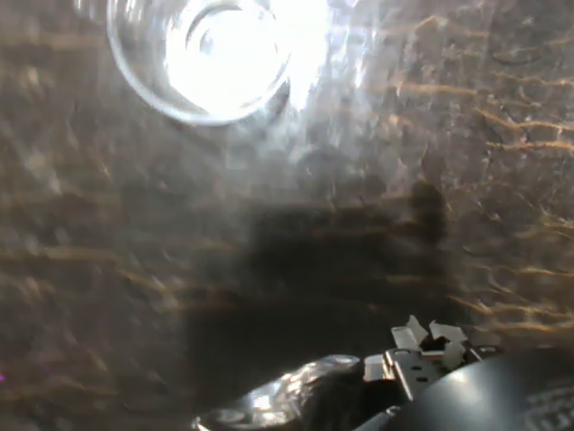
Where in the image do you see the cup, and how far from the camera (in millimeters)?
(197,54), 394 millimeters

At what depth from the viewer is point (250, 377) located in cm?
43.6

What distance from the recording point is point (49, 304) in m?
0.424

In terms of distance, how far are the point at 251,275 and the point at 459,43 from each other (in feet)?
0.769

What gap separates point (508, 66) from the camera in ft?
1.299

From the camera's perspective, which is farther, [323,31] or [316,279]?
[316,279]

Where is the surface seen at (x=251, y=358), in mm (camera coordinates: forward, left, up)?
(433, 28, -114)

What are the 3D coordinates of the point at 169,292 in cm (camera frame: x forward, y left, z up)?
(42.4, 9.0, -5.9)

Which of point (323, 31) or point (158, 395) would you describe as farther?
point (158, 395)

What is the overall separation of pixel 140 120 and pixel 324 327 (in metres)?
0.209

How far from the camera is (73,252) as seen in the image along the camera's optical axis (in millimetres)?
418

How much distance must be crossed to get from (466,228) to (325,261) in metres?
0.115

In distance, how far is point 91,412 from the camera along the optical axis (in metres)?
0.439

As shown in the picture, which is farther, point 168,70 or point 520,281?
point 520,281

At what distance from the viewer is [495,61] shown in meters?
0.395

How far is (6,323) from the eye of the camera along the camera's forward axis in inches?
16.78

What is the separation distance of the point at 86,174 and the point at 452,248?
0.925 feet

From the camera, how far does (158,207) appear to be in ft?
1.355
